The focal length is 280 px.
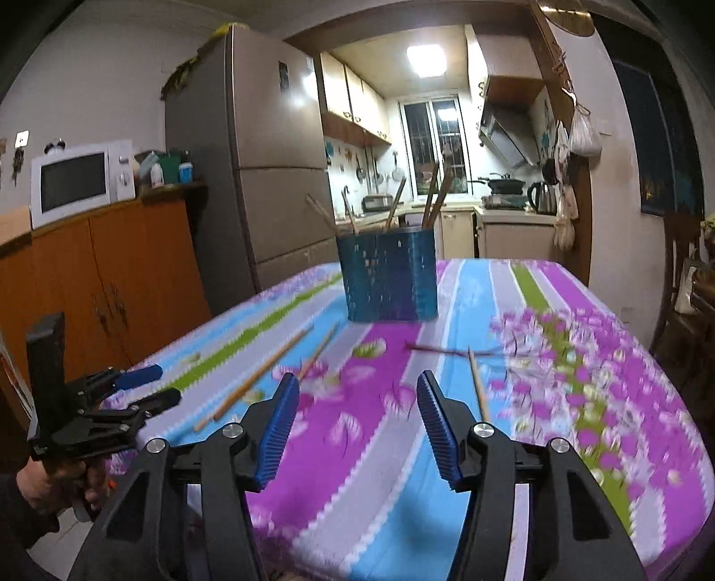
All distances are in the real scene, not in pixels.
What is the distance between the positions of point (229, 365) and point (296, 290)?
0.329m

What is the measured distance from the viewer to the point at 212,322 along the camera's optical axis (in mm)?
536

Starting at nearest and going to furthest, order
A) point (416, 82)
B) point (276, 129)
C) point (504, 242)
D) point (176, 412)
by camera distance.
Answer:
point (176, 412), point (276, 129), point (504, 242), point (416, 82)

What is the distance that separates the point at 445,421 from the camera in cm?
8.4

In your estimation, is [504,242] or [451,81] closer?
[504,242]

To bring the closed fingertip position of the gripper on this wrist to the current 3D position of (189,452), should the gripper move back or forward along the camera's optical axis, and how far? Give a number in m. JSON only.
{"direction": "back", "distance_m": 0.062}

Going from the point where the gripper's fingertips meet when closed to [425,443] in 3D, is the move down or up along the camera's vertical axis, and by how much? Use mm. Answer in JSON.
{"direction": "down", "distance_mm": 74}

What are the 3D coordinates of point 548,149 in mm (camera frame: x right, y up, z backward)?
(1289, 1039, -1282)

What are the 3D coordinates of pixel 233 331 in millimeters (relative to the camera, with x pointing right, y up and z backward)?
(-227, -50, -472)

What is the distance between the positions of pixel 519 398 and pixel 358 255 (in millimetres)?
284

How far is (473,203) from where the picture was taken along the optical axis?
2.817m

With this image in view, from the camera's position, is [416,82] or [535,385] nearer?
[535,385]

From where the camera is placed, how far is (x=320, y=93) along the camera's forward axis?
159.6 centimetres

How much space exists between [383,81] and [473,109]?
115.7 cm

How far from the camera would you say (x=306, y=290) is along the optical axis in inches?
25.78

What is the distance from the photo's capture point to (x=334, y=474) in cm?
17.7

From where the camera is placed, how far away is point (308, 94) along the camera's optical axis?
1030 millimetres

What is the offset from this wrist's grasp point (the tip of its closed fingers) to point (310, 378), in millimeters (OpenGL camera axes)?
(-53, -49, -177)

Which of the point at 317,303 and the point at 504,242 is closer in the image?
the point at 317,303

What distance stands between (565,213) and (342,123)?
185.6cm

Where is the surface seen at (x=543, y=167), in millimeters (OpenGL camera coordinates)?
(964, 703, -1039)

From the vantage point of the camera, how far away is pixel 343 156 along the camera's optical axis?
2.723 metres

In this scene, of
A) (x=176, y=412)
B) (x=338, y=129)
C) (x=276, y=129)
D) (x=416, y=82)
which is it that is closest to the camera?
(x=176, y=412)

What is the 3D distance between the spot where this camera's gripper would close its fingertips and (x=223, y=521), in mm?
94

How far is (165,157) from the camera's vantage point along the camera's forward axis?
2.375 ft

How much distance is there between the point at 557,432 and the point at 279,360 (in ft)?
1.077

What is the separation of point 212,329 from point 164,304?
51.4cm
